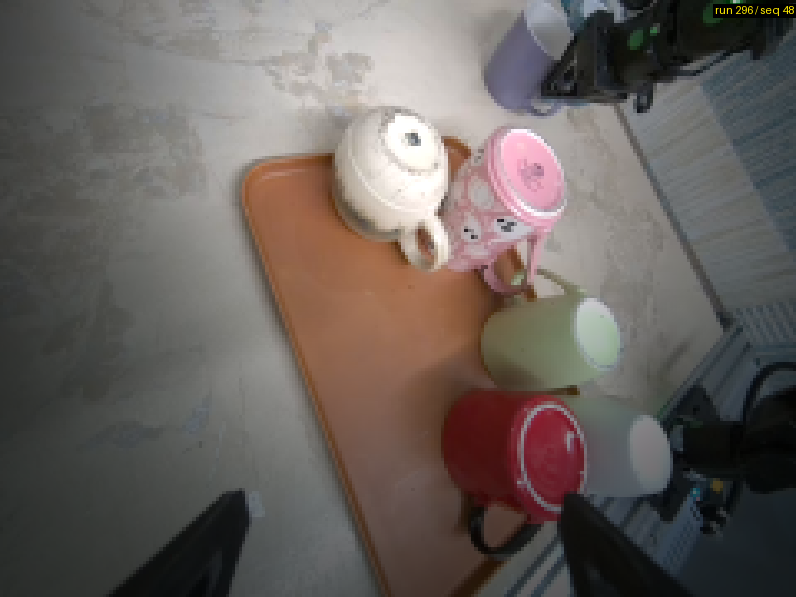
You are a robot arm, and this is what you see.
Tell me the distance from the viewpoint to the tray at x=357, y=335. 29.6 centimetres
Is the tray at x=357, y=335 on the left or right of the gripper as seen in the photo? left
